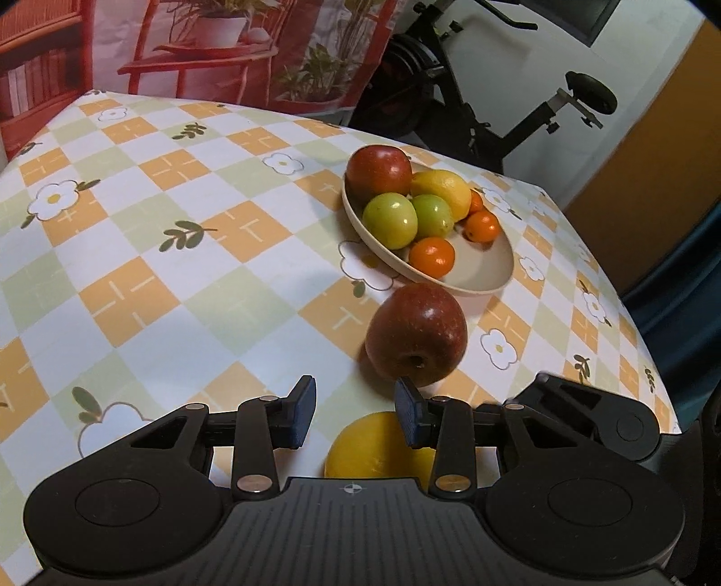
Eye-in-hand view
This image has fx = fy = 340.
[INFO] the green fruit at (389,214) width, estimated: 4.8 cm
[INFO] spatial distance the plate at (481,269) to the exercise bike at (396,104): 118.5 cm
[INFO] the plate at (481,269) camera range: 33.7 cm
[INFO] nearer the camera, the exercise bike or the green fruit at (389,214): the green fruit
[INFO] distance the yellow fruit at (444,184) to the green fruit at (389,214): 9.3 cm
